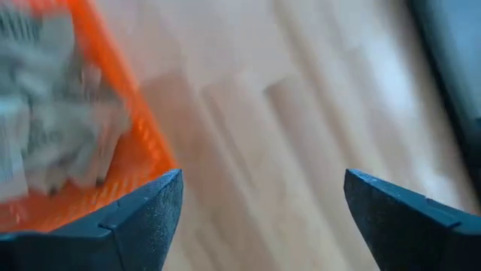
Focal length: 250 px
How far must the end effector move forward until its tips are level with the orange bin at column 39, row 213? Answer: 0.037 meters
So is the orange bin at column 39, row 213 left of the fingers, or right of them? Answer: Left
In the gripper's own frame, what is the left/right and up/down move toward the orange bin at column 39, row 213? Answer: 0.148 meters left and 0.049 meters down
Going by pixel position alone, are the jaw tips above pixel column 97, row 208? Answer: Yes
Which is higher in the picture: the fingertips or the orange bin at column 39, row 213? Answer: The fingertips
